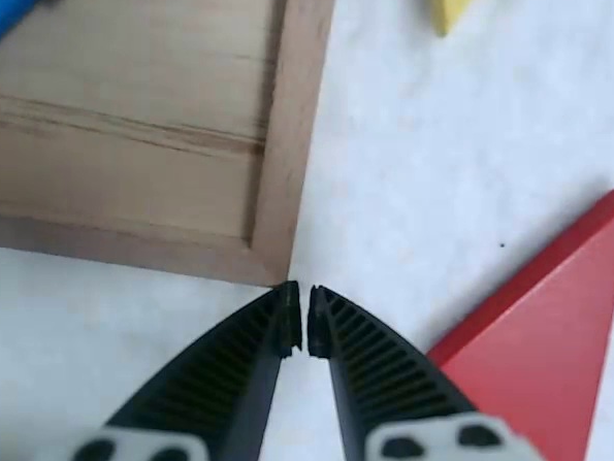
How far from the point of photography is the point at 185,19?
0.356ft

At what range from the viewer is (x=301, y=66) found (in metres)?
0.10

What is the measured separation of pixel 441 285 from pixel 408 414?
0.177 ft

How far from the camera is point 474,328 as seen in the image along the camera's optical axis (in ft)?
0.42

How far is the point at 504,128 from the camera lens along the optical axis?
0.12 m

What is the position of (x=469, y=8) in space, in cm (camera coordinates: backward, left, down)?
(-10.6, -3.7, -5.1)

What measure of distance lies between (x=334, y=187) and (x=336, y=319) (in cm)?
3.5

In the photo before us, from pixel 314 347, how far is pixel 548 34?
94 mm

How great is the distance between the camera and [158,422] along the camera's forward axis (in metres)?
0.08

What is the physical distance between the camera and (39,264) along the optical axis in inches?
5.29

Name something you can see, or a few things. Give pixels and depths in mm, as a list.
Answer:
- red triangle (543, 325): 126 mm

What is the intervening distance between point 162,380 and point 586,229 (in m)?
0.11

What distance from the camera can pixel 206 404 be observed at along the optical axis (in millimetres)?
87

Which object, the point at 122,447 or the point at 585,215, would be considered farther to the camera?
the point at 585,215

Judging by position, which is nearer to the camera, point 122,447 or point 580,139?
point 122,447

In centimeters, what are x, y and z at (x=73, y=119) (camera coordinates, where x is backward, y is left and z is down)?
(-11.8, 5.8, -2.8)

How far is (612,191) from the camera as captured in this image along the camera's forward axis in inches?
4.60
